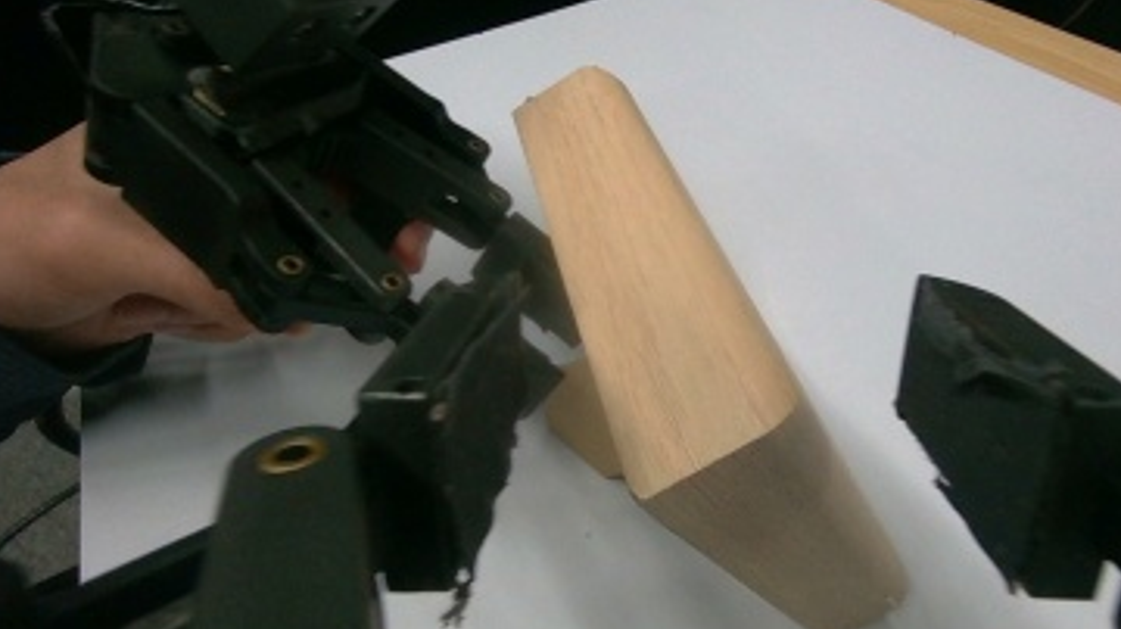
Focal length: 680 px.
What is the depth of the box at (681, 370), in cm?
11.3
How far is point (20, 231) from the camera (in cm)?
18.3
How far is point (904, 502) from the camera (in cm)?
21.4
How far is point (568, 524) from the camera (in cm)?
21.6
